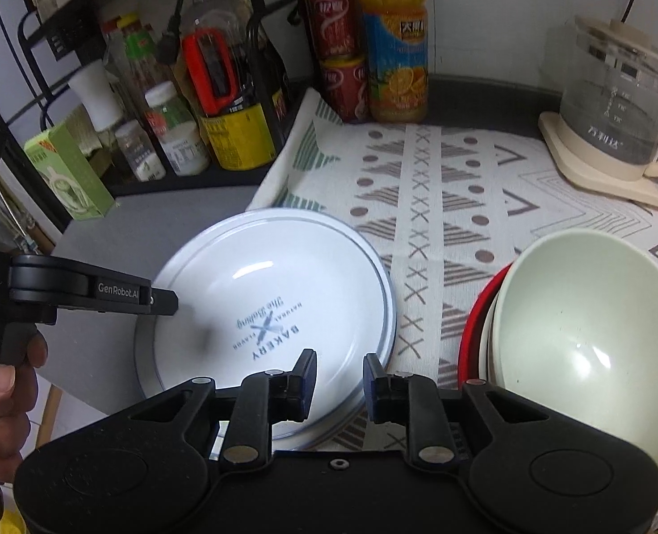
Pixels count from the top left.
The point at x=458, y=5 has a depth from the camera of 317mm.
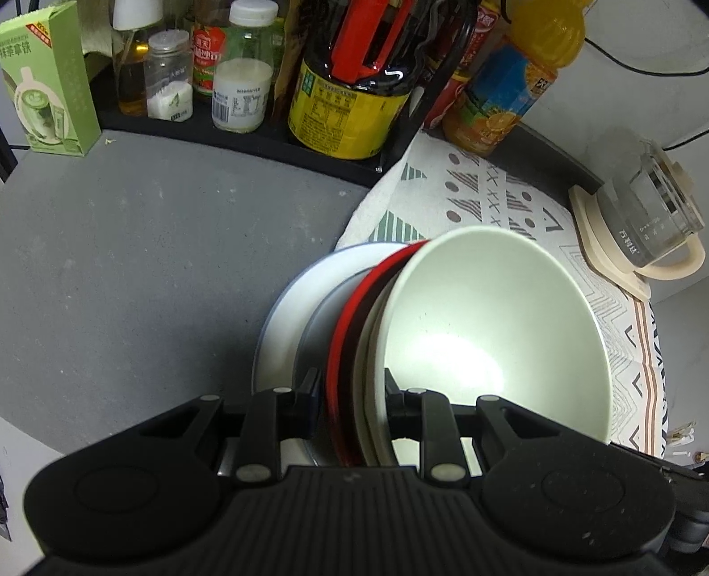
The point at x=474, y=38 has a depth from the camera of 269mm.
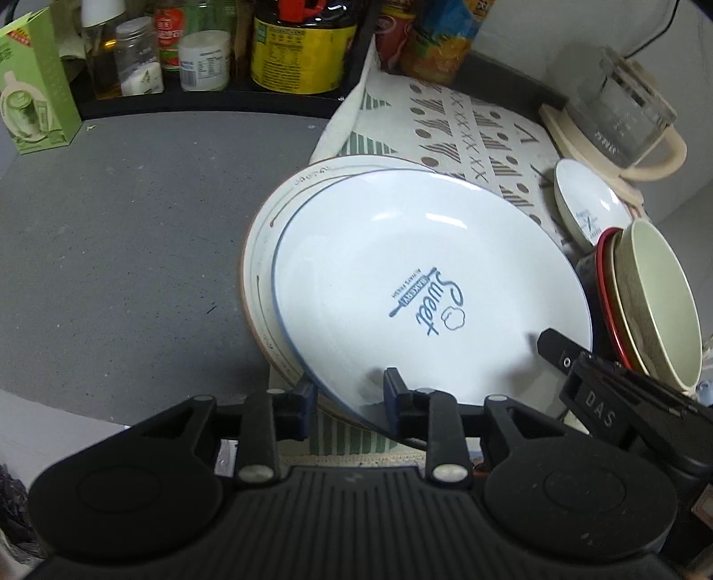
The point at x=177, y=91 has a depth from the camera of 254mm.
